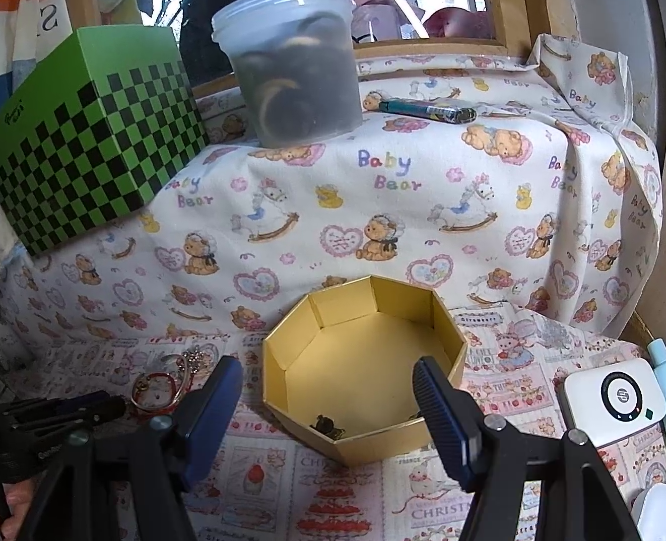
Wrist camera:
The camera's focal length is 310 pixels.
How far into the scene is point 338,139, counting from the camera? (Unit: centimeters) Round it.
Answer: 18 centimeters
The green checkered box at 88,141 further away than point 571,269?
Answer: no
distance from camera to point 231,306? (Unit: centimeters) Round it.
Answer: 25 centimeters
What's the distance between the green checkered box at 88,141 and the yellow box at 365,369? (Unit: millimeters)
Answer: 241 millimeters
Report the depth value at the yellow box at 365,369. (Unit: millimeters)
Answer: 207 millimeters
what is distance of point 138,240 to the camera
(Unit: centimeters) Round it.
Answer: 21 centimeters
